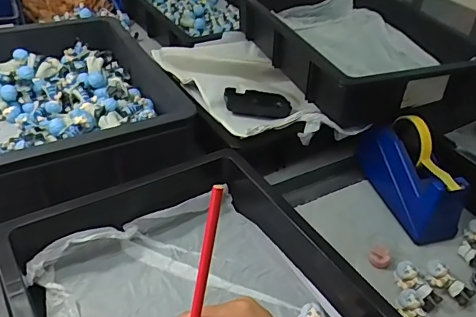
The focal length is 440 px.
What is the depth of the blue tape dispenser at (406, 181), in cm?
68.3
